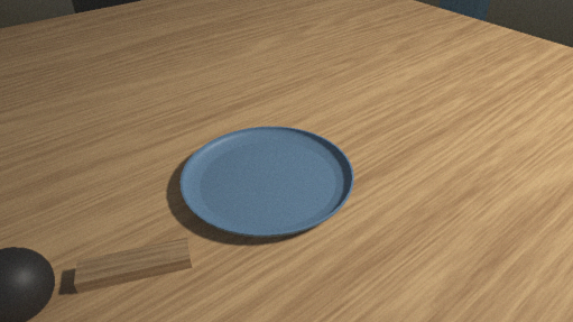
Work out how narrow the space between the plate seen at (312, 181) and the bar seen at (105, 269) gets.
2.3 cm.

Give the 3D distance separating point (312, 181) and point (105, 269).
21.2 cm.

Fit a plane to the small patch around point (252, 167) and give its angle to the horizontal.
0 degrees.

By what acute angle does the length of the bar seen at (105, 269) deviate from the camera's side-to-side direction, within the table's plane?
16 degrees.

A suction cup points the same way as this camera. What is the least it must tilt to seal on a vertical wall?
37 degrees.

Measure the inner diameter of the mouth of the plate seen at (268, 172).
17.5 cm.

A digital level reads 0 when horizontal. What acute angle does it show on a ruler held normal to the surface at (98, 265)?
90 degrees.

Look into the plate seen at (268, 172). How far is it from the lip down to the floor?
1.0 cm.

